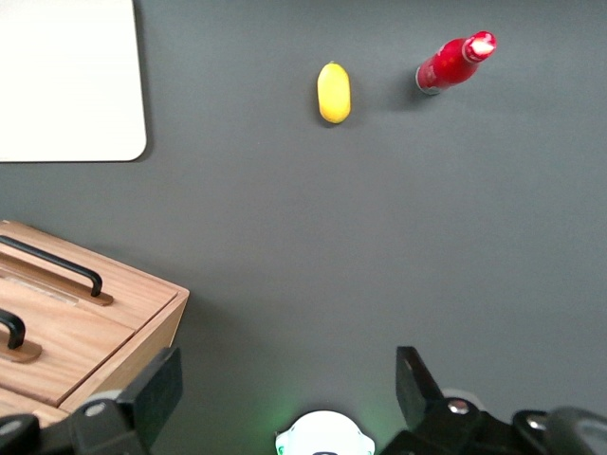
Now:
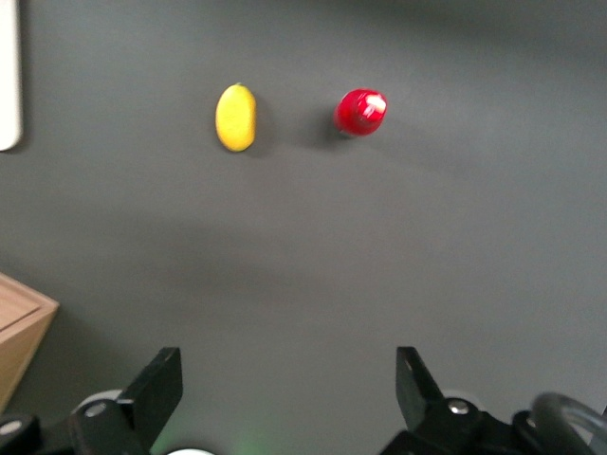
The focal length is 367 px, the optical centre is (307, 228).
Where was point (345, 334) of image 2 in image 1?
[452, 280]
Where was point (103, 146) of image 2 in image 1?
[216, 141]
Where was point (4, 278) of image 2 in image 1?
[142, 273]
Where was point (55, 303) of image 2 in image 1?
[186, 290]
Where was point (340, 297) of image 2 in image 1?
[442, 246]
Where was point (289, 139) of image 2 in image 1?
[380, 106]
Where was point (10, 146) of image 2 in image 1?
[139, 155]
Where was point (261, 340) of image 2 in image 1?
[374, 298]
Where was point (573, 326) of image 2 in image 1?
out of view
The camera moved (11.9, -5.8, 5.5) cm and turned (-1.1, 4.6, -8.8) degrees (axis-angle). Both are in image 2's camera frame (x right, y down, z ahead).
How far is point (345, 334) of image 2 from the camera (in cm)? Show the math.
In image 1: (452, 280)
Lens distortion: small
Without the rotation = (452, 280) rotated by (1.1, -4.6, 8.8) degrees = (410, 290)
Disparity in x = 410 - 345 = 65 px
Pixels from centre = 410 - 307 = 103 px
Depth = (focal length * move right - pixels from centre * move ahead) / disparity = (367 * 11.9 - 103 * 5.5) / 65 = (4367.3 - 566.5) / 65 = 3800.8 / 65 = 58.5 cm
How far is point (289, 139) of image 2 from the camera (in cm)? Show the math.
In image 1: (380, 106)
Lens distortion: small
Without the rotation = (380, 106) rotated by (1.1, -4.6, 8.8) degrees = (368, 110)
Disparity in x = 368 - 289 = 79 px
Pixels from centre = 368 - 307 = 61 px
Depth = (focal length * move right - pixels from centre * move ahead) / disparity = (367 * 11.9 - 61 * 5.5) / 79 = (4367.3 - 335.5) / 79 = 4031.8 / 79 = 51.0 cm
